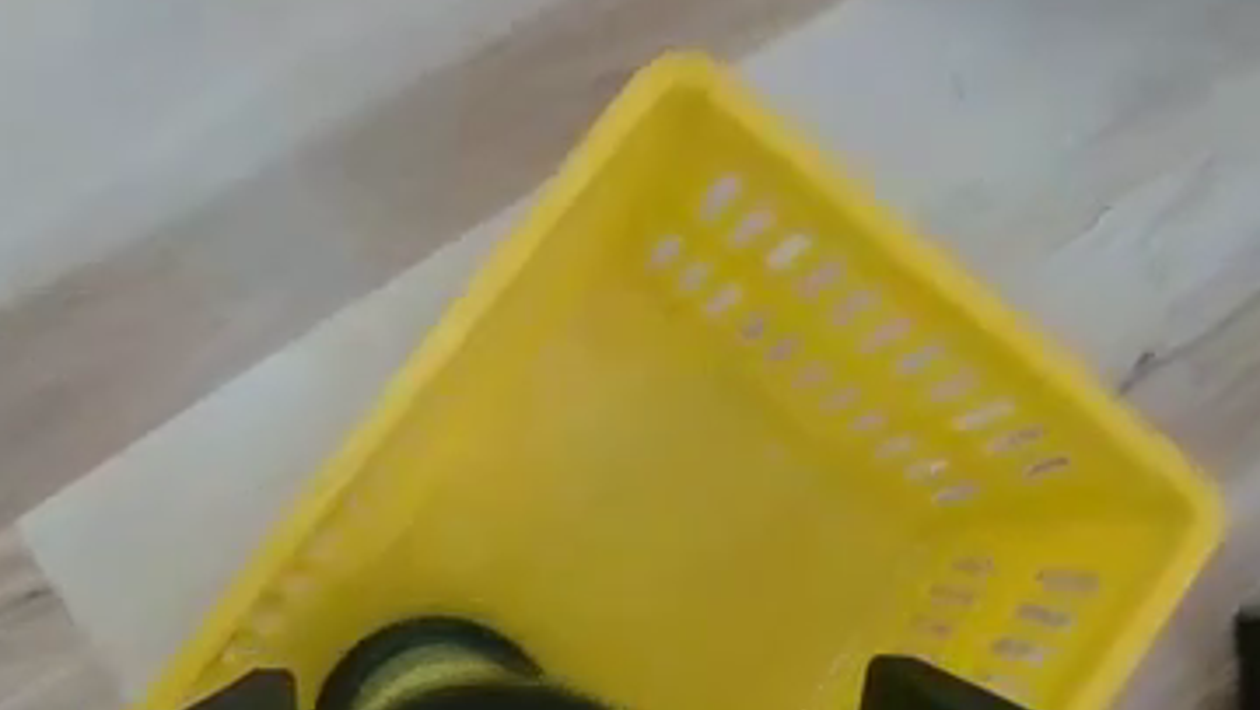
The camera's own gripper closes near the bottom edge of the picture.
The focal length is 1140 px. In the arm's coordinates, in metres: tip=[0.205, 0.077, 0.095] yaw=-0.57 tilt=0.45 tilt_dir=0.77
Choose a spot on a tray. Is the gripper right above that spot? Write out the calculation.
Tray: pixel (768, 470)
Where the gripper would land: (595, 708)
Error right in the picture ≈ 0.056 m
Error up in the picture ≈ 0.036 m
Picture right, in the arm's axes = (cos(yaw), sin(yaw)) = (cos(-0.57), sin(-0.57)) = (0.842, -0.540)
Picture up, in the arm's axes = (-sin(yaw), cos(yaw)) = (0.540, 0.842)
Move = error right × picture right + error up × picture up = 0.056 × (0.842, -0.540) + 0.036 × (0.540, 0.842) = (0.067, 0.000) m
Target = tip + move = (0.205, 0.077) + (0.067, 0.000) = (0.272, 0.077) m
Distance to move = √(0.067² + 0.000²) = 0.067 m
Lined up (within 0.02 m)? 0.067 ≥ 0.02, so no
